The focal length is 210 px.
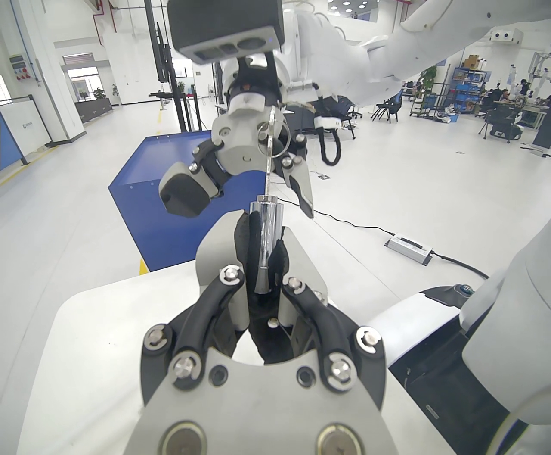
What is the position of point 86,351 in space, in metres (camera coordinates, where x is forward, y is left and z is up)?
(0.374, 0.344, -0.232)

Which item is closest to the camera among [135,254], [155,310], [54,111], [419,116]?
[155,310]

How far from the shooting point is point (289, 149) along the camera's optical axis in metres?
0.196

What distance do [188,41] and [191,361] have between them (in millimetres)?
166

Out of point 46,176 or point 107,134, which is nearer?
point 46,176

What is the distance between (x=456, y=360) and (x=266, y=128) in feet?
2.822

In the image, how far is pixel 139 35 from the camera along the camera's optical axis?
17.292ft

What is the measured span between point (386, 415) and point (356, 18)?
22.700ft

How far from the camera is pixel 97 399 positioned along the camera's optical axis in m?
0.307

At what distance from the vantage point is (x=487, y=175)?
2.560m

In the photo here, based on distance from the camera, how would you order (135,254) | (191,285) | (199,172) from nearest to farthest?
1. (199,172)
2. (191,285)
3. (135,254)

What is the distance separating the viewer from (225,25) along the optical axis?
112 millimetres

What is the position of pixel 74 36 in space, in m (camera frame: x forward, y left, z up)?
(4.379, 4.637, 4.798)

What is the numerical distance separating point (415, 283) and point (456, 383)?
2.547ft

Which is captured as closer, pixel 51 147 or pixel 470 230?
pixel 470 230

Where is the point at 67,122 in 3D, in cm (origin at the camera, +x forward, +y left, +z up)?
(441.8, 454.4, 253.1)

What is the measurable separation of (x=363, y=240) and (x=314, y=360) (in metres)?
1.701

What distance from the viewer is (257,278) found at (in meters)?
0.109

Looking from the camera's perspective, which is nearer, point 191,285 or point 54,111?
point 191,285

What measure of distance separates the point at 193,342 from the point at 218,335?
0.57 inches

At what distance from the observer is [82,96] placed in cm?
544.9

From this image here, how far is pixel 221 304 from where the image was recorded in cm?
7.8

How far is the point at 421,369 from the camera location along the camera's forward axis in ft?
2.069
